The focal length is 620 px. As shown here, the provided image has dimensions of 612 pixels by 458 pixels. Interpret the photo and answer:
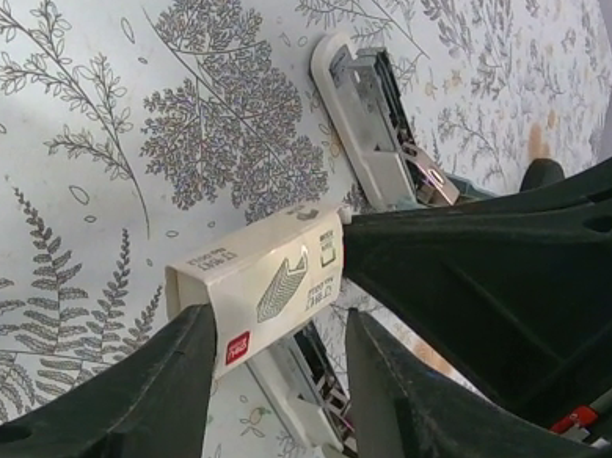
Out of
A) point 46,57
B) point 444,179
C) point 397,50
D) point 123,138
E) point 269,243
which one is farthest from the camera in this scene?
point 397,50

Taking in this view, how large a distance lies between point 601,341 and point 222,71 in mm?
169

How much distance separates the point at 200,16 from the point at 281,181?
0.083 m

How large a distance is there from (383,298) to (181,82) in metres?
0.112

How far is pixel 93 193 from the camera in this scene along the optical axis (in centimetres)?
20.6

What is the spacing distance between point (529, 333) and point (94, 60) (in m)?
0.164

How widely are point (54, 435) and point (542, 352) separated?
157mm

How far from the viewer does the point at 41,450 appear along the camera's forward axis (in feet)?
0.207

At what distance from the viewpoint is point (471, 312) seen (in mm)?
193

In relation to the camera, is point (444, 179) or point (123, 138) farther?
point (444, 179)

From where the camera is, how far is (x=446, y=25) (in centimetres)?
40.9

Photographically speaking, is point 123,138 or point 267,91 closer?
point 123,138

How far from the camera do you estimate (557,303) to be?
0.187m

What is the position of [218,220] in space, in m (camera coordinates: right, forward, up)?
(-0.036, 0.256, 0.004)

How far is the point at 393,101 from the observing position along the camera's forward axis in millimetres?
302

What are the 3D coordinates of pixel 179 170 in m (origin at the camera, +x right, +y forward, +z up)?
(-0.049, 0.236, 0.023)

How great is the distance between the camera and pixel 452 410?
0.279 ft

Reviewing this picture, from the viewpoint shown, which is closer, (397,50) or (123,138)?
(123,138)

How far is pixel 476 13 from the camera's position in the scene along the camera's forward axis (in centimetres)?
44.5

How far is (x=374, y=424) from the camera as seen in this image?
0.101 m

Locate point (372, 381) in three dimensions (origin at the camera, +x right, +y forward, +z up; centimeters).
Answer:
(1.1, 10.3, -2.6)

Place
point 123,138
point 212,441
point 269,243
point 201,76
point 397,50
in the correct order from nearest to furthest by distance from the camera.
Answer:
point 269,243, point 123,138, point 201,76, point 212,441, point 397,50

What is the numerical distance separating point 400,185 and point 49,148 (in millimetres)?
191
